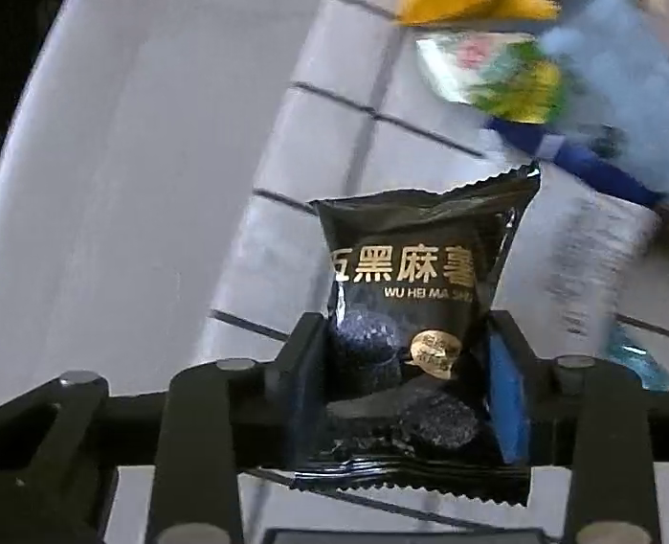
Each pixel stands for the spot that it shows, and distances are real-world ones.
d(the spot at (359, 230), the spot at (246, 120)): 7.5 centimeters
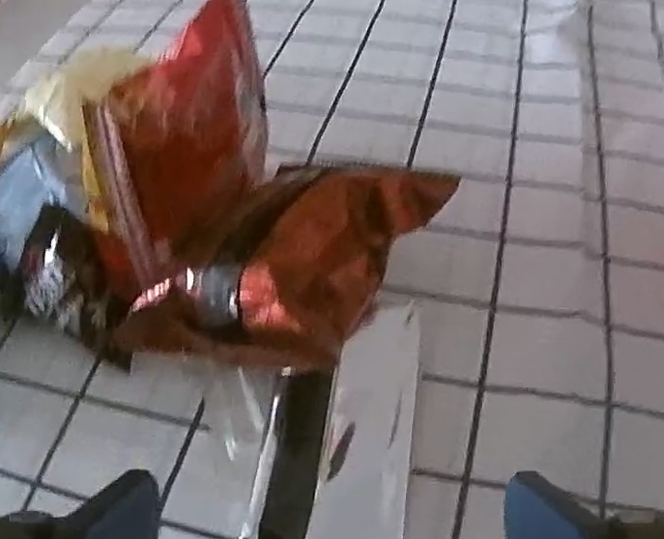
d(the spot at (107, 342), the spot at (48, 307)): 2.7 centimeters
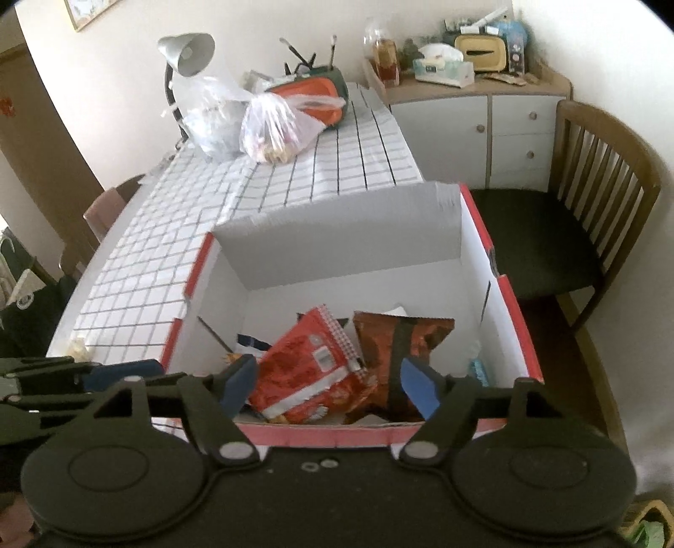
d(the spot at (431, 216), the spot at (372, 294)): 11.0 centimeters
